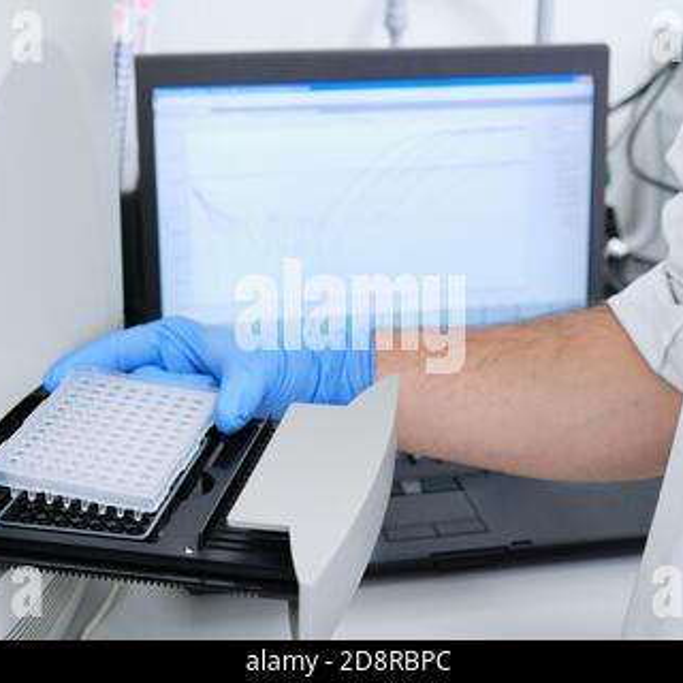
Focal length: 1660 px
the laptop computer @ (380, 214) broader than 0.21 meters yes
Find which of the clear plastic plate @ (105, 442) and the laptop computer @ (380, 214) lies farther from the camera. the laptop computer
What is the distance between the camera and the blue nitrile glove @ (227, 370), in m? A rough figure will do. about 0.89 meters
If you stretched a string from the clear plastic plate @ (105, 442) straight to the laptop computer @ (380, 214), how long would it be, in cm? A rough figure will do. about 38 centimeters
